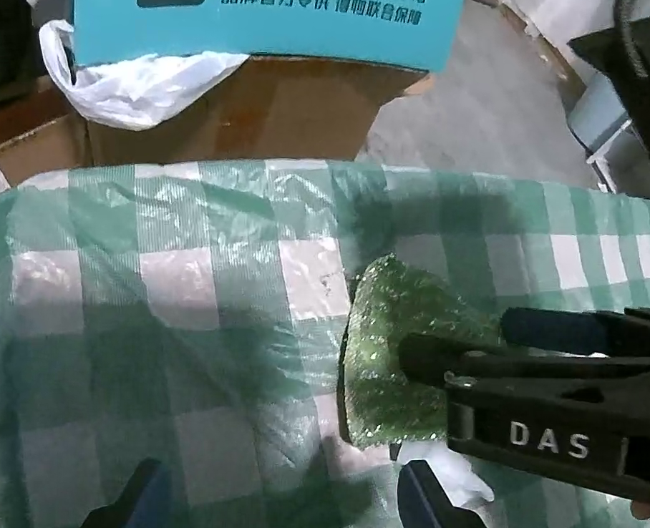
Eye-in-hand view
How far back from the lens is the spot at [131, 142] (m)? approximately 0.403 metres
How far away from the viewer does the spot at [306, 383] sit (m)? approximately 0.172 metres
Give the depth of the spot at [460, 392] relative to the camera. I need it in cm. approximately 10.5 centimetres
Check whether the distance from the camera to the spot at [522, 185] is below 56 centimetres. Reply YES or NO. YES
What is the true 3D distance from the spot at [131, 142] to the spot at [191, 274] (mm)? approximately 300 millimetres
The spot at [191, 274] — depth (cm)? approximately 17.1 centimetres
